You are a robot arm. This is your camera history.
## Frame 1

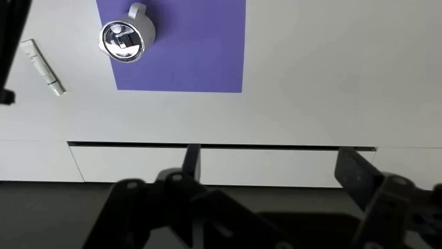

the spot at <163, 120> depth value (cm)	72.4
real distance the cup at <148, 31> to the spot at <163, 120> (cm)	26.6
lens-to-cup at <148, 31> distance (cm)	53.1
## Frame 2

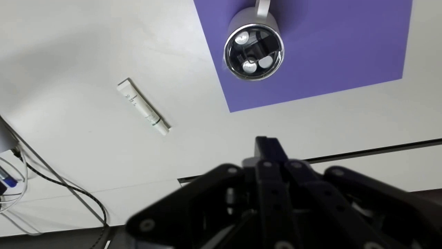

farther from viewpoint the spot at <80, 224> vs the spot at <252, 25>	spot at <80, 224>
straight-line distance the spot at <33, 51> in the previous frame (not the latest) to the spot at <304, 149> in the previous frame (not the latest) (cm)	76.5
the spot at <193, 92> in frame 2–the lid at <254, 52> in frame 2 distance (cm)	19.2
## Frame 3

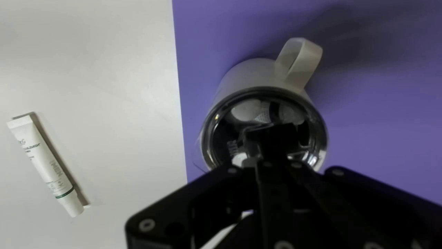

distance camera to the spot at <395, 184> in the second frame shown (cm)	64.2
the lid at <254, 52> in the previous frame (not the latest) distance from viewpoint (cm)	36.2
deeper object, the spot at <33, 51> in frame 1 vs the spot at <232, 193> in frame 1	spot at <232, 193> in frame 1
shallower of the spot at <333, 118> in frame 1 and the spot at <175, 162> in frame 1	spot at <333, 118> in frame 1
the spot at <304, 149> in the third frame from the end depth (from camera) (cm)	77.1
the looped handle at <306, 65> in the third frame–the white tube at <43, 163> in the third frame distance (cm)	31.6
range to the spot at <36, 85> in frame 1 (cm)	67.2
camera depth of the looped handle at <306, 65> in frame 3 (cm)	16.0
